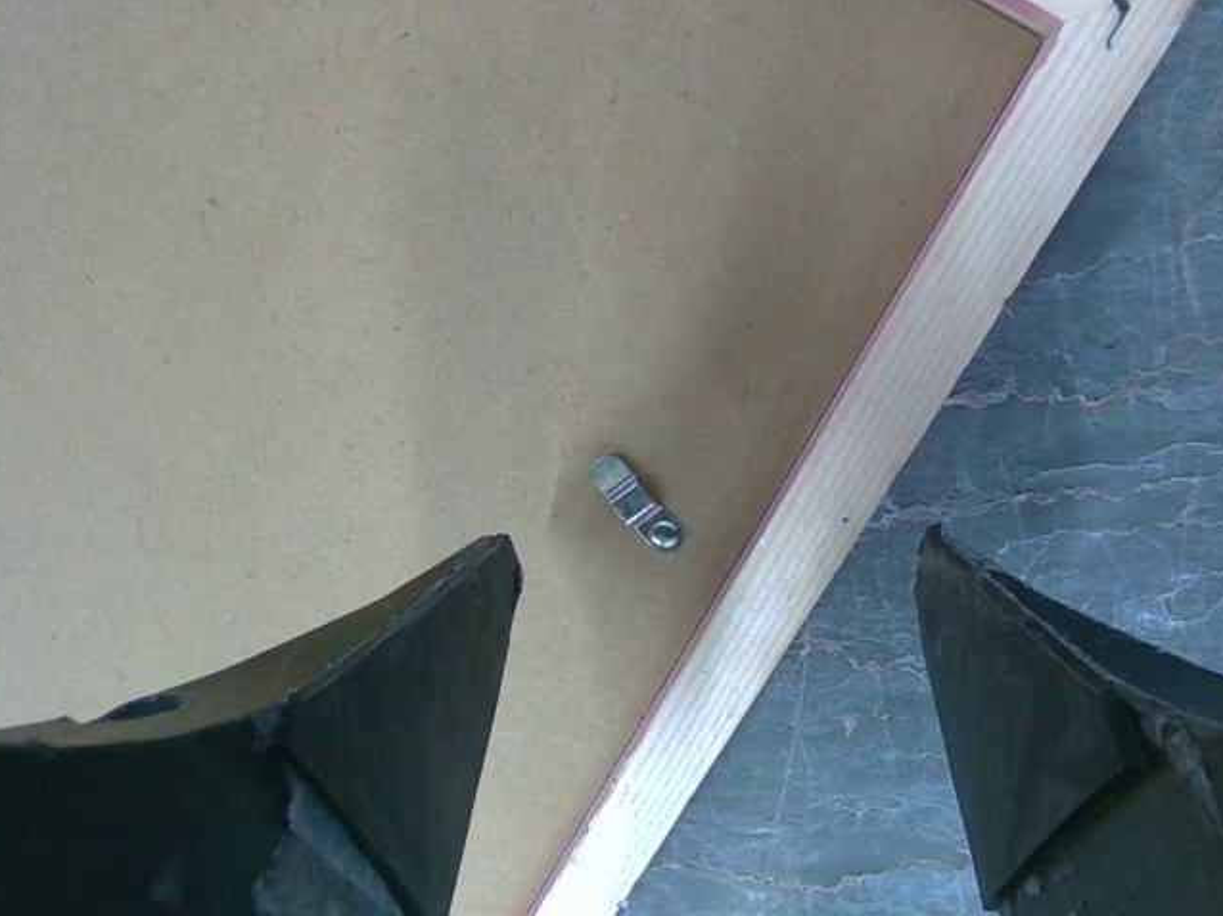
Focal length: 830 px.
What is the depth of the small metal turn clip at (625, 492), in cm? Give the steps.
Physical size ~ 2.5 cm
Endpoints: (596, 459), (675, 550)
Size in the image = sqrt((675 - 596)**2 + (550 - 459)**2) = 121 px
Distance from the camera = focal length * physical size / size in the image = 830 * 2.5 / 121 = 17.1 cm
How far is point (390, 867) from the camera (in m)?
0.09
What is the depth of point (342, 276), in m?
0.16
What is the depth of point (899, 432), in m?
0.16
